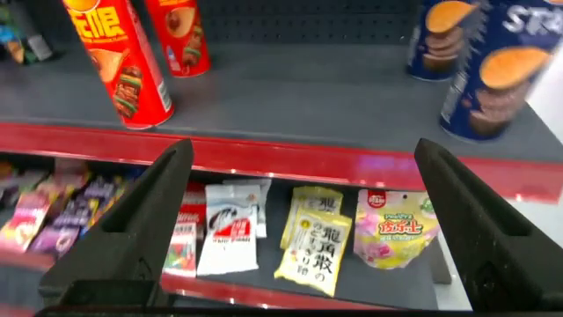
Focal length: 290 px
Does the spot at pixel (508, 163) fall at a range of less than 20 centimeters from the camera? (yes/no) no
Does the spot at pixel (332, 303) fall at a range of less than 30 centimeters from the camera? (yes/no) no
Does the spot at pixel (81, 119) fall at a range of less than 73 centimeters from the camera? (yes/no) yes
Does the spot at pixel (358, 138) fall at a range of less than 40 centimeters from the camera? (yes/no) yes
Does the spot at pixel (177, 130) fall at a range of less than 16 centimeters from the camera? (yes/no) no
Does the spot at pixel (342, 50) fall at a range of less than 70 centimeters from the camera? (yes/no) yes
